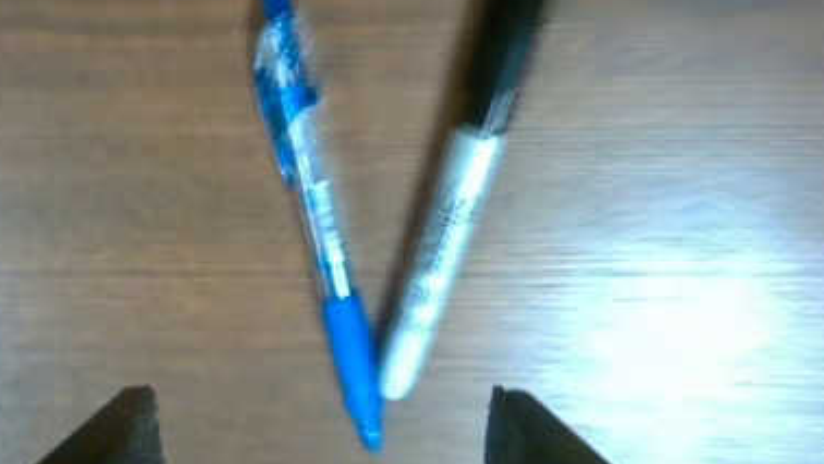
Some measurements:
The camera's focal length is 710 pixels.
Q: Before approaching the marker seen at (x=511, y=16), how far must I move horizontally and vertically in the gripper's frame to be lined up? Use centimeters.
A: Move 4.4 centimeters right and 3.2 centimeters up.
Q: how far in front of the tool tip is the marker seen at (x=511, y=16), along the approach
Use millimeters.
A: Something like 99 millimeters.
